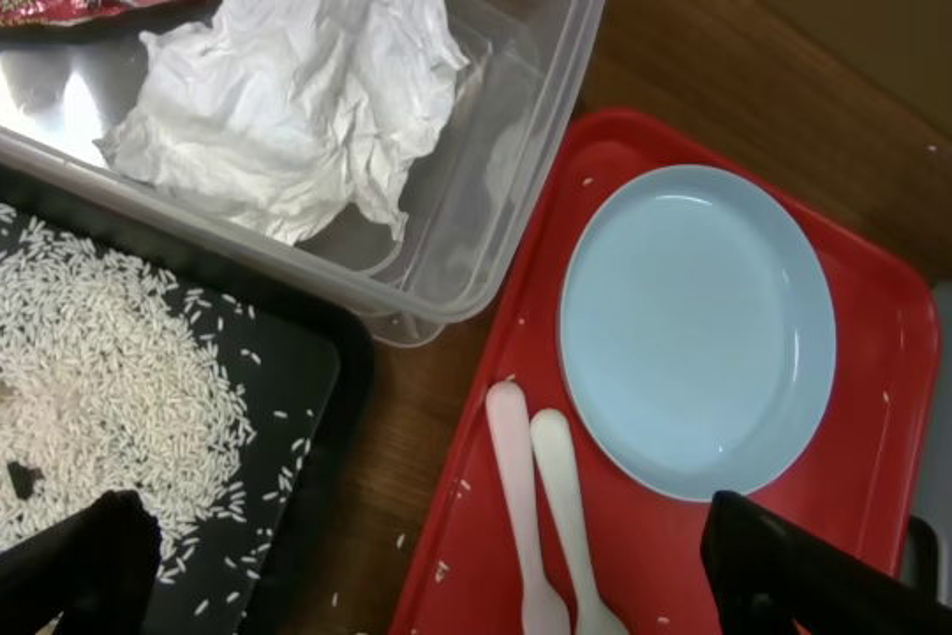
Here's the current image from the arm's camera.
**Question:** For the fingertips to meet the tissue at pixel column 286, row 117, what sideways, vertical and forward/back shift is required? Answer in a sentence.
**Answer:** Using the gripper's own axes, the move from the fingertips to the tissue at pixel column 286, row 117 is 2.3 in left, 1.7 in up and 7.0 in forward.

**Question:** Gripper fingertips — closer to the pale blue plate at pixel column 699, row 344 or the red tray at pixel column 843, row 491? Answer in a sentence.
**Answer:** When the pale blue plate at pixel column 699, row 344 and the red tray at pixel column 843, row 491 are compared by distance to the fingertips, the closer is the pale blue plate.

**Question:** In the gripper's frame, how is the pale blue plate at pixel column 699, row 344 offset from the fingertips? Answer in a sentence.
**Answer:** Move the gripper 6.2 in right, 3.4 in down and 8.7 in forward.

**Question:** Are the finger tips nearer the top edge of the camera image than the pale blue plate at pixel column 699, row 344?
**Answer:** No.

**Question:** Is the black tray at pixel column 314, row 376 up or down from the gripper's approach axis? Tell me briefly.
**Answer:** It's down in the gripper's frame.

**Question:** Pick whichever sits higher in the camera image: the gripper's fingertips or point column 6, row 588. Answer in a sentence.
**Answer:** In the camera image, the gripper's fingertips appear higher than point column 6, row 588.

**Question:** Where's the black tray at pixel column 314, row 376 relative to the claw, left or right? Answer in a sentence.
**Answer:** The lateral correction needed for the black tray at pixel column 314, row 376 is to the left.

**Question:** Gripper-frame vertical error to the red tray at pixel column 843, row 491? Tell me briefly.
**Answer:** It's 7.2 in down.

